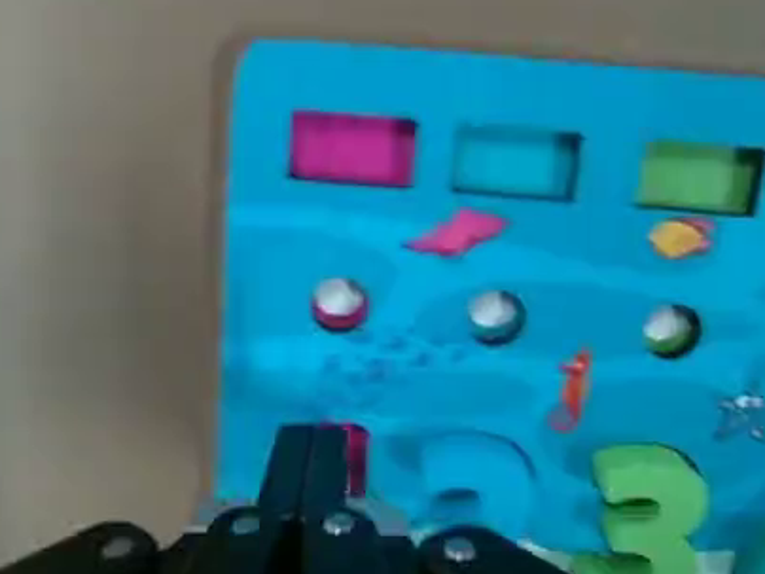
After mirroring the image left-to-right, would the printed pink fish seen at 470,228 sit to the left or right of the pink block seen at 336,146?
left

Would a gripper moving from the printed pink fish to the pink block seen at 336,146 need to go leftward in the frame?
yes

